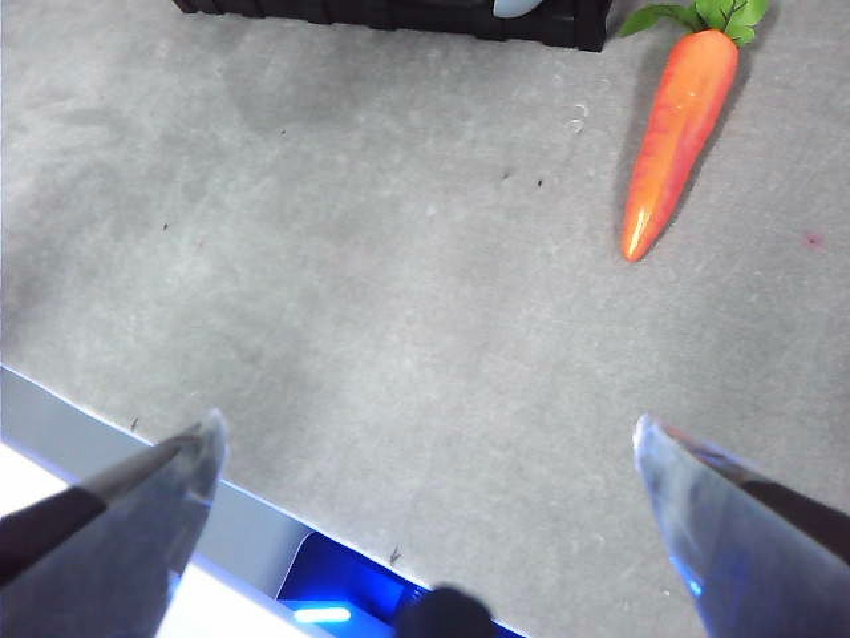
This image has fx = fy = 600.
[request] Q: lateral offset of the carrot at column 675, row 132 from the end effector's fingertips. (in inches) Tell me briefly.
[reply] Something like 5.4 inches right.
[request] What's the approach-axis offset to the carrot at column 675, row 132 from the fingertips? (in inches) Tell me briefly.
[reply] About 9.5 inches.
